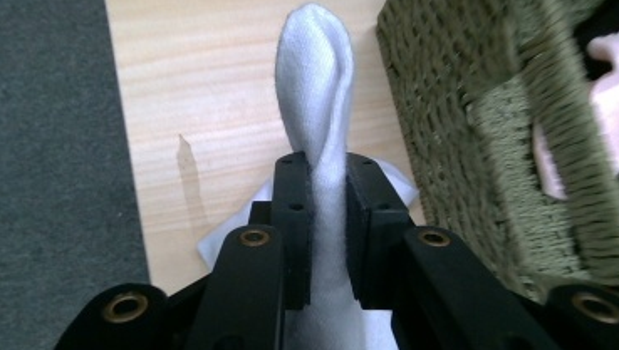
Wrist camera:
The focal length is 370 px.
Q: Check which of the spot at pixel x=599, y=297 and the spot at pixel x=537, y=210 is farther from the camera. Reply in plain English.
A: The spot at pixel x=537, y=210, by depth.
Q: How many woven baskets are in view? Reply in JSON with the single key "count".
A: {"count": 1}
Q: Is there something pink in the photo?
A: Yes, there is something pink at the right edge of the photo.
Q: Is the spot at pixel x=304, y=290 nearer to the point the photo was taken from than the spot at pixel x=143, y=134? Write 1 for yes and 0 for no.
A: 1
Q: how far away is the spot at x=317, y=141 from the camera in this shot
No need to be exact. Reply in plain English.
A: The depth is 10 centimeters.
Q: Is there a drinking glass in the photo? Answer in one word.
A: No
